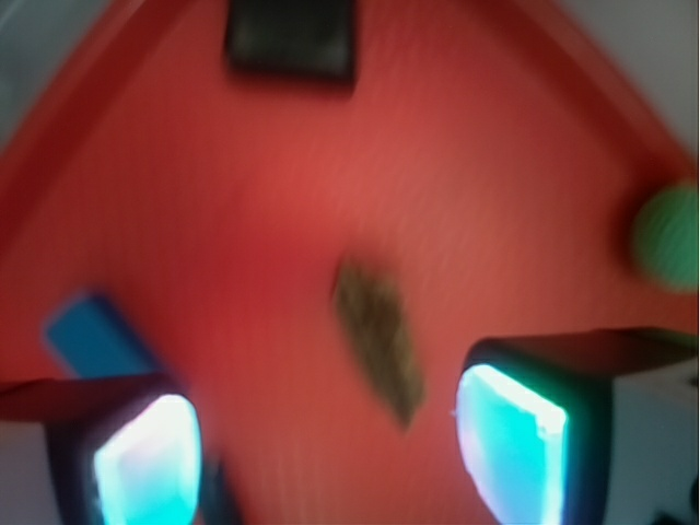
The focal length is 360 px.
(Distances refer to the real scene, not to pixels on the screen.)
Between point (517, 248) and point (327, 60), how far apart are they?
4.45 inches

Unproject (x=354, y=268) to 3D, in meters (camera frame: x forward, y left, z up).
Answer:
(0.158, -0.010, 0.000)

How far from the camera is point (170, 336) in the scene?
0.533ft

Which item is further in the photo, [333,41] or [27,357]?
[27,357]

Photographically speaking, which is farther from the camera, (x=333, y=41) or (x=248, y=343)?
(x=248, y=343)

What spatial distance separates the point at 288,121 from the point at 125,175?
0.244 ft

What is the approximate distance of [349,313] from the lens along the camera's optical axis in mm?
157

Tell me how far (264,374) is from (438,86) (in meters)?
0.148

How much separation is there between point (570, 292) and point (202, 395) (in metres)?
0.178

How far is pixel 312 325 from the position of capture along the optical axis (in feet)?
0.534

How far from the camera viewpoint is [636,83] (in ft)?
0.463

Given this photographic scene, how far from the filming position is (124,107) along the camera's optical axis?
0.486 ft

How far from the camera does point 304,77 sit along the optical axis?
14.1 centimetres

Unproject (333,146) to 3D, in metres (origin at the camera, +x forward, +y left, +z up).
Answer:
(0.152, 0.000, 0.051)

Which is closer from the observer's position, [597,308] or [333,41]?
[333,41]

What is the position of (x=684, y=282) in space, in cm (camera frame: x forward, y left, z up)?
(13.4, -14.4, -0.6)

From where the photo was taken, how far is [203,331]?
16.2 cm

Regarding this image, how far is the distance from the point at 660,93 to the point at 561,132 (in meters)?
0.047

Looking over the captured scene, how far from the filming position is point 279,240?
0.516 ft

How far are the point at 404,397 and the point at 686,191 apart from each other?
0.143 m

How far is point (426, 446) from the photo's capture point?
173 millimetres
